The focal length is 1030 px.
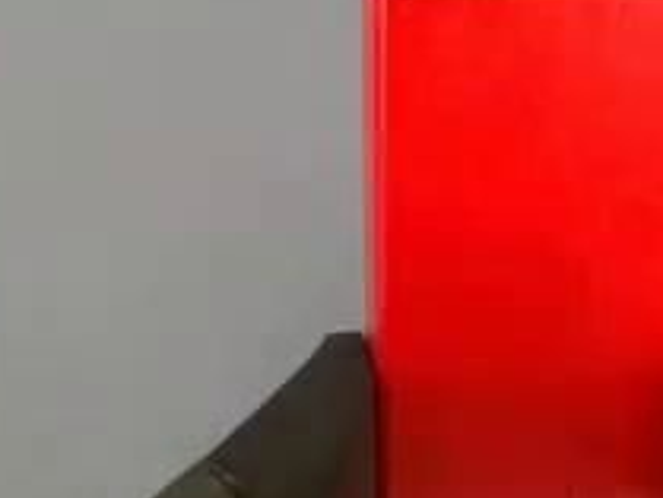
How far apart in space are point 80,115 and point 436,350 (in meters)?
0.115

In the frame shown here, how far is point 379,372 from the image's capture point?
9.9 cm

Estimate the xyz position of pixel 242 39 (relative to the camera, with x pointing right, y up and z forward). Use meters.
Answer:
(-0.017, 0.040, 0.195)

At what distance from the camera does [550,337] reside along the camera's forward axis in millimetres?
98

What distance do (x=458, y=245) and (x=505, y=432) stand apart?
20 millimetres

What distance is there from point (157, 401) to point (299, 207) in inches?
1.64

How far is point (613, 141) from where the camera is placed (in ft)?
0.304

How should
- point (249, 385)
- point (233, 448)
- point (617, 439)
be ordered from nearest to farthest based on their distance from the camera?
point (233, 448)
point (617, 439)
point (249, 385)

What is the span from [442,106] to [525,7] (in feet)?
0.037

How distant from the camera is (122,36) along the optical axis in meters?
0.197

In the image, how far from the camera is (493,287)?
97mm

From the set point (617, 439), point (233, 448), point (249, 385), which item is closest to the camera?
point (233, 448)

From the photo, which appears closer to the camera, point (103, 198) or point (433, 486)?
point (433, 486)

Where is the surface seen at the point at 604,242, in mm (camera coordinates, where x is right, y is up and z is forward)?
(26, 1, 95)

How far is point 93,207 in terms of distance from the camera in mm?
189

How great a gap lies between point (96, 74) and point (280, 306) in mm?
57

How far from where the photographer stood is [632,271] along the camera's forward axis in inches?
3.78

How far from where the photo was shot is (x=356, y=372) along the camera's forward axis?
9.4 cm

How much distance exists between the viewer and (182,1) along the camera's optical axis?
0.648 feet

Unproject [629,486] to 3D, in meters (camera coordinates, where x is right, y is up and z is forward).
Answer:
(0.030, -0.024, 0.102)

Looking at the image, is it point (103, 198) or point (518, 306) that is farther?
point (103, 198)

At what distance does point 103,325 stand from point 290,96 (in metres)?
0.053
